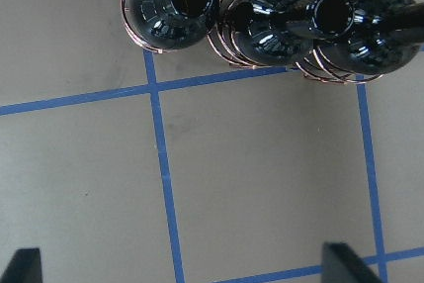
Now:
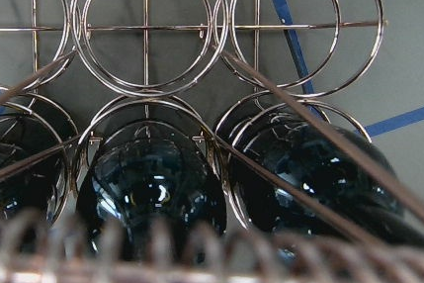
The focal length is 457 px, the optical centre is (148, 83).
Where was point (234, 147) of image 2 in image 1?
hidden
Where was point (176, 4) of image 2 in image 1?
out of view
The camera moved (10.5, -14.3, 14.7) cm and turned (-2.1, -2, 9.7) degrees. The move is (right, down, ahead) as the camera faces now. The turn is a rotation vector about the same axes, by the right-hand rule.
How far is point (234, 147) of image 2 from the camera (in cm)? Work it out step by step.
Same point in image 1: hidden, so can't triangulate
Depth ~ 26.1 cm
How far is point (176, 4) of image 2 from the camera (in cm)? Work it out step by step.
Same point in image 1: out of view, so can't triangulate
Depth ~ 35.9 cm
